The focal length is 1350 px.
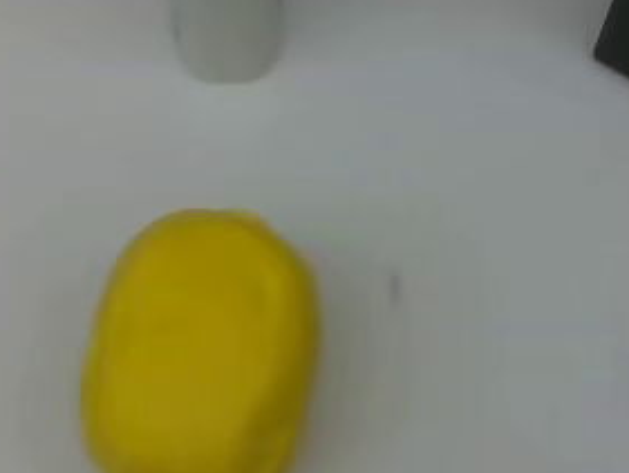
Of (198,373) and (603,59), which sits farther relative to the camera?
(603,59)

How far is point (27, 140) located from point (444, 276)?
13.5cm

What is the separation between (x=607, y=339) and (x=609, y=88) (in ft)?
0.293

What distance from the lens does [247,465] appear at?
322mm

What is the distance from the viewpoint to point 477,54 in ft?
1.453

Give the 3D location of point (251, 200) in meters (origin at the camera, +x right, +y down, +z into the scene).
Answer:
(-0.019, -0.011, 0.414)

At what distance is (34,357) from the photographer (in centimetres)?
38.6

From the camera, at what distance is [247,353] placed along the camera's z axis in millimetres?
323

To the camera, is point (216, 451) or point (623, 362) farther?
point (623, 362)

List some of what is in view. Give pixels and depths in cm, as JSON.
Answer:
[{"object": "lemon", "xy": [200, 366], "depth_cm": 32.1}]

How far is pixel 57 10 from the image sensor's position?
1.466 feet

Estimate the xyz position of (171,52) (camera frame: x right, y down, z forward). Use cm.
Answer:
(-4.6, -5.9, 44.0)

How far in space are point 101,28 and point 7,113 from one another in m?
0.043

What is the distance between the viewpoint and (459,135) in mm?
427

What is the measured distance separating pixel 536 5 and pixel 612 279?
0.103 m

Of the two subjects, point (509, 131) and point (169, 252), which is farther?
point (509, 131)

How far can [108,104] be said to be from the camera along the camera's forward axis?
0.429 metres

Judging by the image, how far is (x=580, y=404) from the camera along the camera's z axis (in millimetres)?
385
